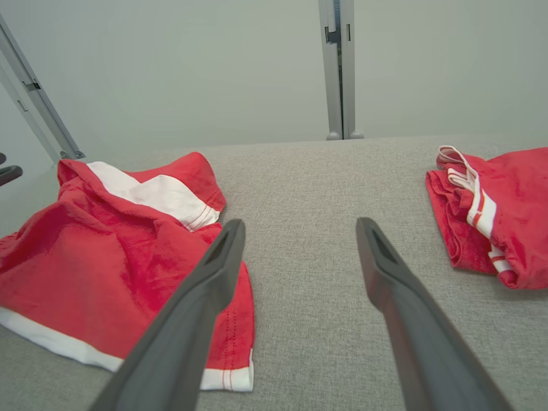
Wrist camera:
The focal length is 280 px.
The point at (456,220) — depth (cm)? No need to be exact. 24 centimeters
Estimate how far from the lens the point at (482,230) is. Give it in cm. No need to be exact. 19 centimeters
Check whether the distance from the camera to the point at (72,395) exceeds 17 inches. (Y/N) N
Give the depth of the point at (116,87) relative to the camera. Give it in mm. 906 millimeters
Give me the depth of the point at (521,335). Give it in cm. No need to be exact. 17 centimeters
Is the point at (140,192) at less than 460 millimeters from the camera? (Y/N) Y
